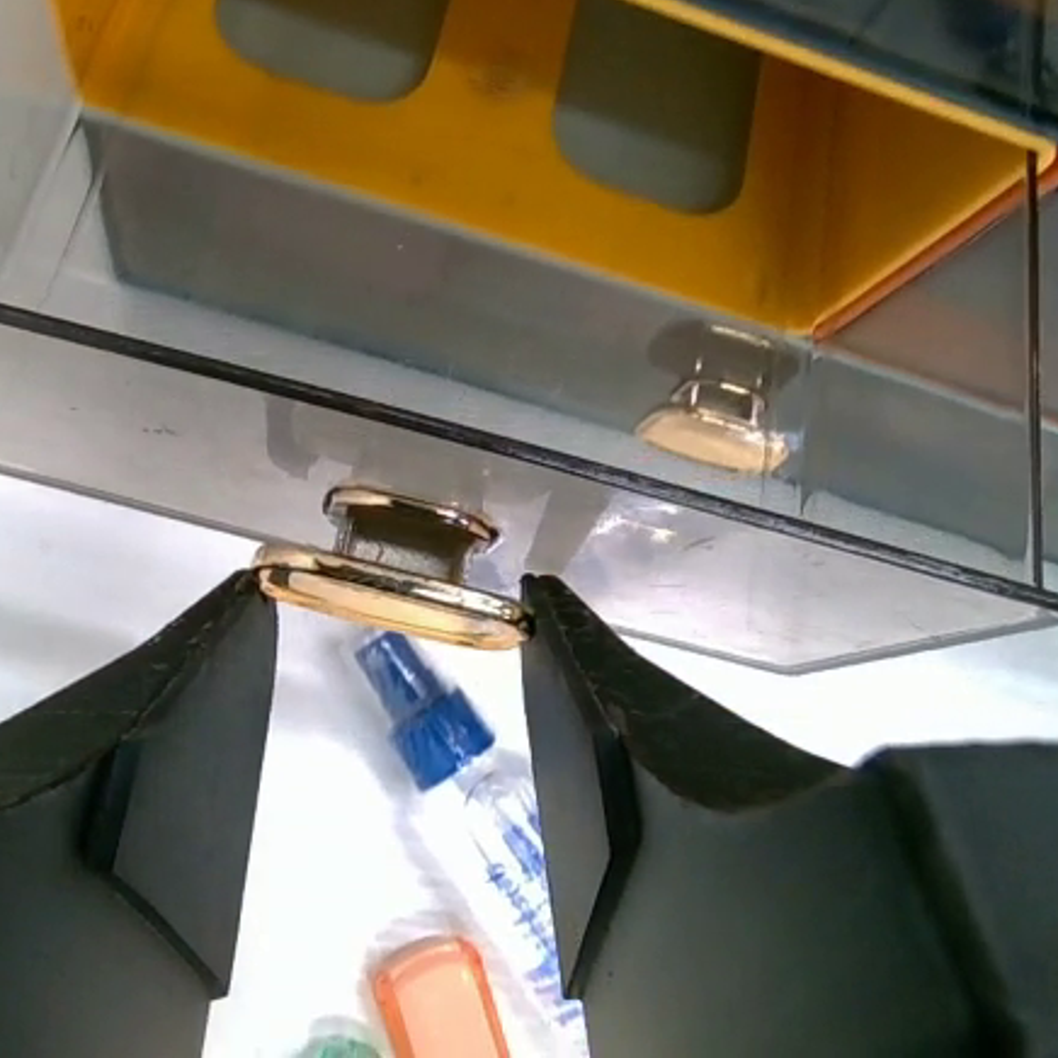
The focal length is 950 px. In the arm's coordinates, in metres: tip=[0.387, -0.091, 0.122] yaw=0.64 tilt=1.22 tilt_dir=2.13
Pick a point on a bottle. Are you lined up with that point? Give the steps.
Bottle: pixel (442, 741)
Where the gripper would land if lowered vertically: (394, 592)
Error right in the image ≈ 0.028 m
Error up in the image ≈ -0.018 m
Image right, in the arm's axes = (cos(yaw), sin(yaw)) = (cos(0.64), sin(0.64)) = (0.802, 0.597)
Image up, in the arm's axes = (-sin(yaw), cos(yaw)) = (-0.597, 0.802)
Move = error right × image right + error up × image up = 0.028 × (0.802, 0.597) + (-0.018) × (-0.597, 0.802) = (0.033, 0.002) m
New position = tip + move = (0.387, -0.091) + (0.033, 0.002) = (0.420, -0.089) m
Length of the move = √(0.033² + 0.002²) = 0.033 m
Lined up (within 0.02 m)? 0.033 ≥ 0.02, so no
